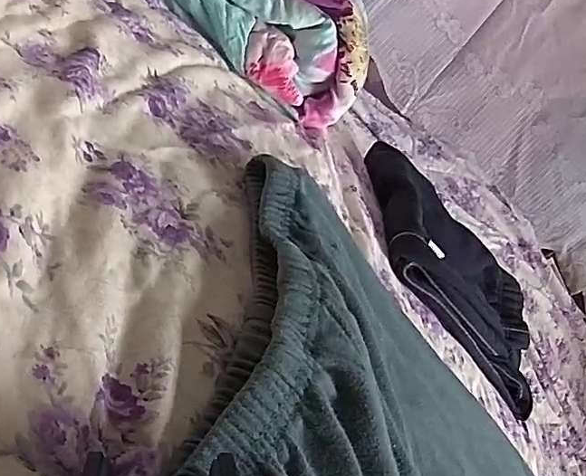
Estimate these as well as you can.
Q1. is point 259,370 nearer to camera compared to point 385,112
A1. Yep.

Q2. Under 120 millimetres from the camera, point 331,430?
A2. Nope.

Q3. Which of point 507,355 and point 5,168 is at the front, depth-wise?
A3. Point 5,168.

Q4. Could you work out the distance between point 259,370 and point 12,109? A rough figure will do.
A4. 117 millimetres.

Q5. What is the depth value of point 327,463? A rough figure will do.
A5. 153 millimetres.

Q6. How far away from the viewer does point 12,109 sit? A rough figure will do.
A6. 166 millimetres.

